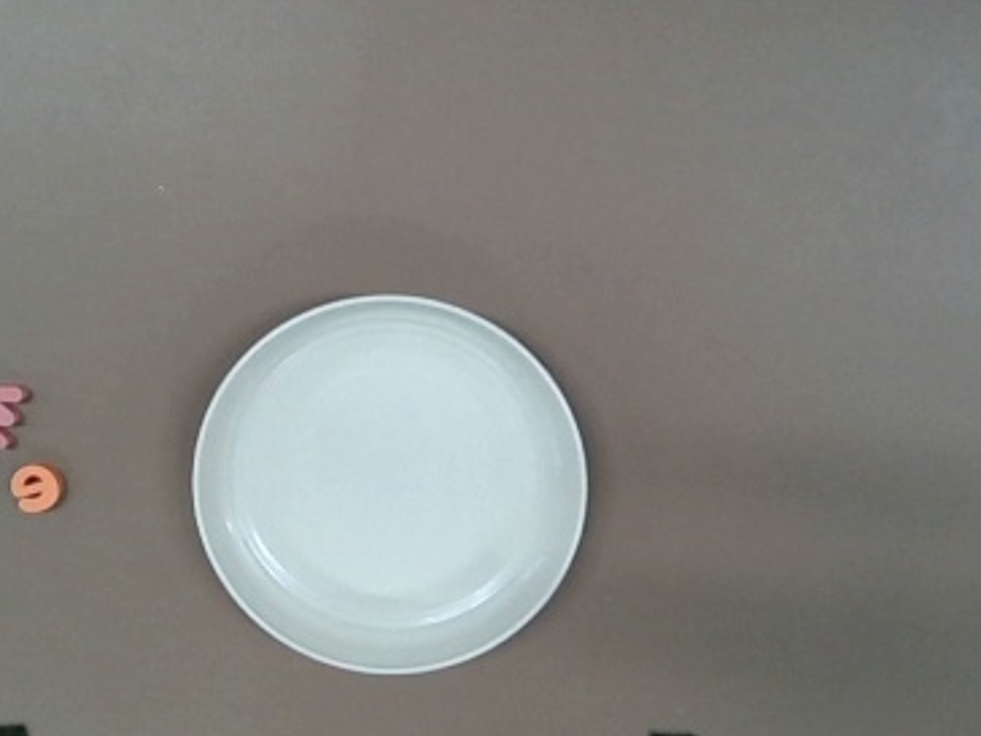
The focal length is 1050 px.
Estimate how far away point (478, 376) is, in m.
0.530
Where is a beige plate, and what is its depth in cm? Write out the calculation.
Position in the image: (389, 483)
Edge pixels: (192, 483), (586, 483)
Size in pixels = 586 - 192 = 394 px
True size ≈ 20.0 cm
Distance from the camera = focal length × true size / size in pixels = 1050 × 20.0 / 394 = 53.3 cm
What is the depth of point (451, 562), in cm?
55.2
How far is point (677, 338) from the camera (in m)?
0.531
